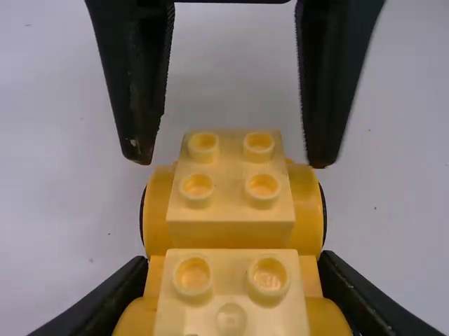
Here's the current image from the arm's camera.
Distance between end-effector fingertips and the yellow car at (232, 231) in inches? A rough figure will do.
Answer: roughly 1 in
